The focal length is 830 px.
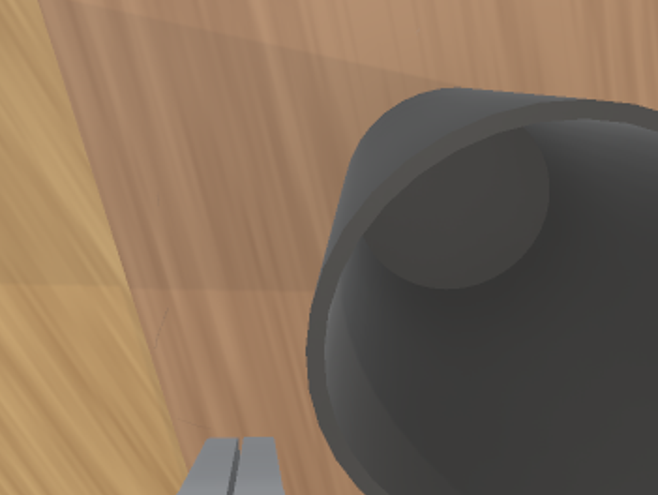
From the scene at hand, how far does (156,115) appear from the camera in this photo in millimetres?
215

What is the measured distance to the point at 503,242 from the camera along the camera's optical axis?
8.94 inches

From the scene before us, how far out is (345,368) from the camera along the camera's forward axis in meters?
0.16

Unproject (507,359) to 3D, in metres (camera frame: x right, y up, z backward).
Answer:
(0.042, -0.027, -0.200)

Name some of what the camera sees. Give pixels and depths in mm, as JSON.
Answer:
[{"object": "cup", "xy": [550, 319], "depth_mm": 204}]

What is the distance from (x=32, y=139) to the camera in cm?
21.7

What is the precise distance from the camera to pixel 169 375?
24.0cm

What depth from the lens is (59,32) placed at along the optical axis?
0.21 m

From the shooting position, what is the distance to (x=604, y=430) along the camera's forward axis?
170 millimetres

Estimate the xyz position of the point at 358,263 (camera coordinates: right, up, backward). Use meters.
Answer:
(0.007, -0.004, -0.206)

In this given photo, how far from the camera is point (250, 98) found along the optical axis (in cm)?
21.5
